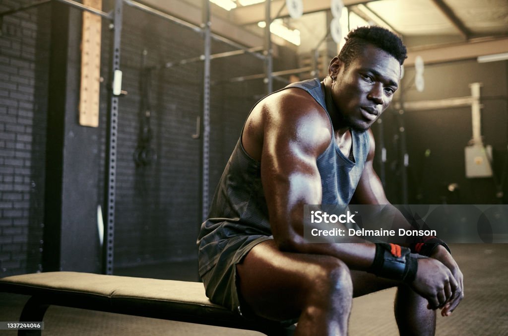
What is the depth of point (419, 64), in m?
8.570
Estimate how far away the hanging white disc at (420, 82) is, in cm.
896.1
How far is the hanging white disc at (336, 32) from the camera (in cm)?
608.6
